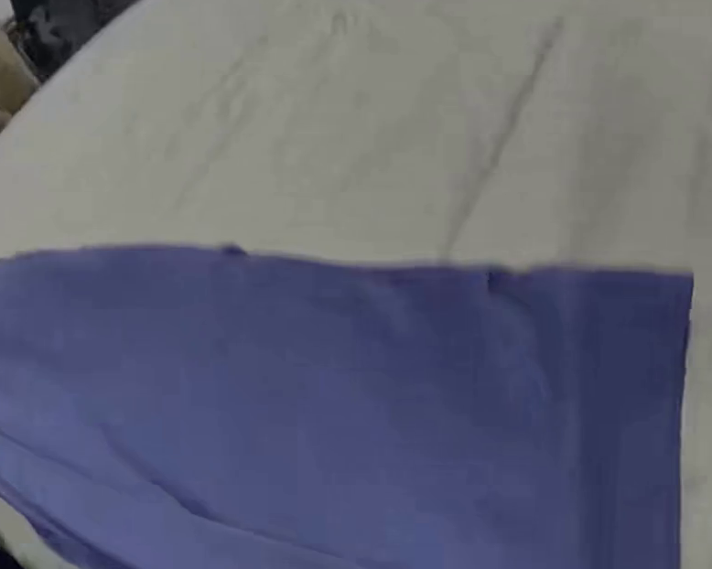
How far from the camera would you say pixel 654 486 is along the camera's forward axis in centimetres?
12.1

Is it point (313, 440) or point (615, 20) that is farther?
point (615, 20)

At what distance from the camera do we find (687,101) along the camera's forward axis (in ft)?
0.708

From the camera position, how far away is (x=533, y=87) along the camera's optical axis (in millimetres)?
262

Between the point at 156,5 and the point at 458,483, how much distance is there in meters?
1.064

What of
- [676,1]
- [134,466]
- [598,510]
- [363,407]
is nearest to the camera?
[598,510]

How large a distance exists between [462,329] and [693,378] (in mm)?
78

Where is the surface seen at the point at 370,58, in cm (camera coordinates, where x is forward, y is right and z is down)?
(35.2, 0.1, -15.9)

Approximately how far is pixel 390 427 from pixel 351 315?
0.182 feet

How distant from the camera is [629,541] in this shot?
4.52 inches

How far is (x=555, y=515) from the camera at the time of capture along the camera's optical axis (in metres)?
0.124

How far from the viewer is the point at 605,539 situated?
0.383 ft

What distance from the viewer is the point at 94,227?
364 mm

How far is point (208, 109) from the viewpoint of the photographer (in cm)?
40.4

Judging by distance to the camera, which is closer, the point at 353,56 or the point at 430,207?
the point at 430,207

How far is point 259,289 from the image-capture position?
9.38 inches

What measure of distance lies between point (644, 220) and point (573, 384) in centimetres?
8.2

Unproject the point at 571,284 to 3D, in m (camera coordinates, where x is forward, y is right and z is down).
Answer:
(0.165, 0.072, -0.001)

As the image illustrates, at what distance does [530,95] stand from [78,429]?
0.928 feet

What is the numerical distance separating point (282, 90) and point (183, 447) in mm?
265

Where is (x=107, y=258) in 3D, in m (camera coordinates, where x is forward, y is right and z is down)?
(0.326, -0.165, -0.021)

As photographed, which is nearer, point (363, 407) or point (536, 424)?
point (536, 424)

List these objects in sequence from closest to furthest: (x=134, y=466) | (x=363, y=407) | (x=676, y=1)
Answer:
(x=363, y=407) → (x=134, y=466) → (x=676, y=1)
